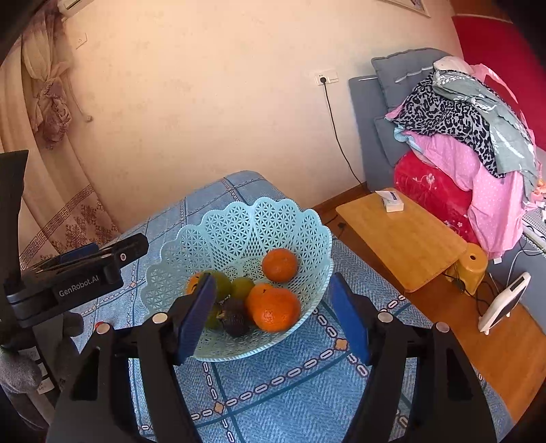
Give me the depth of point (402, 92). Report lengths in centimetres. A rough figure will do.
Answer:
95 centimetres
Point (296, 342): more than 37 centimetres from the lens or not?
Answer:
No
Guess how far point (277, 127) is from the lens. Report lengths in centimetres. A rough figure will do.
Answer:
112 centimetres
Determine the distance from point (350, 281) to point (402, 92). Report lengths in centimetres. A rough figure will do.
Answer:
140 centimetres
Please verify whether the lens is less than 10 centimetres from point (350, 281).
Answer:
No
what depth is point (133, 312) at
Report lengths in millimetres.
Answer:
255 millimetres
